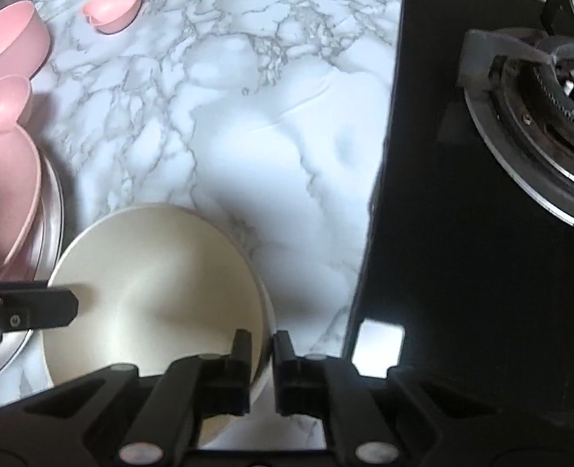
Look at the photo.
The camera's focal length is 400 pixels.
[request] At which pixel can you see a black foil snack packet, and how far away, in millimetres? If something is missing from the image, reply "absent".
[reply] absent
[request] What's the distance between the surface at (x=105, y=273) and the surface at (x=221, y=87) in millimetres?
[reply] 185 mm.
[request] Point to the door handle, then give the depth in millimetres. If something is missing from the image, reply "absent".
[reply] absent
